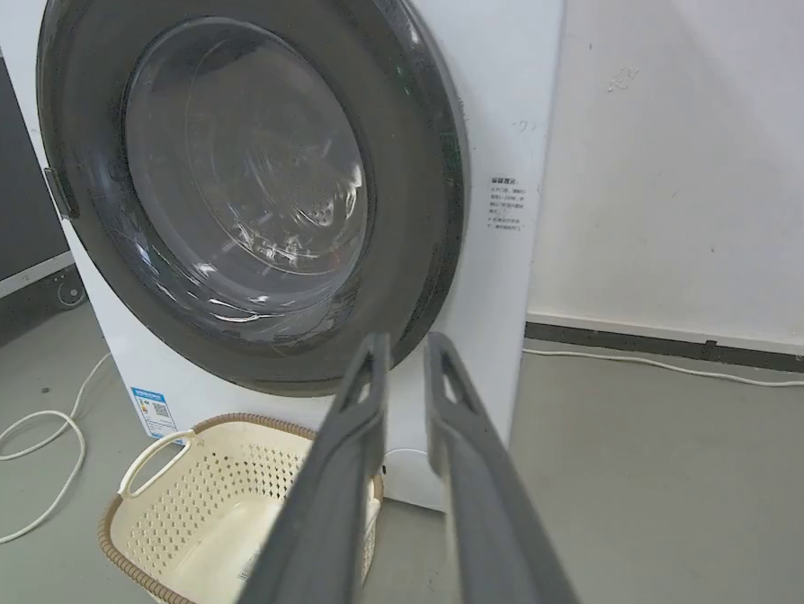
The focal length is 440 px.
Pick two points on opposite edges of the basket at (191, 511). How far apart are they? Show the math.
Actual span ≈ 25.0 cm
Endpoints: (151, 596), (239, 414)
Span in pixels = sqrt((239 - 151)^2 + (596 - 414)^2) = 202 px
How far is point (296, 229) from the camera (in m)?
0.510
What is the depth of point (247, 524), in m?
0.651
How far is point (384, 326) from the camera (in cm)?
44.7
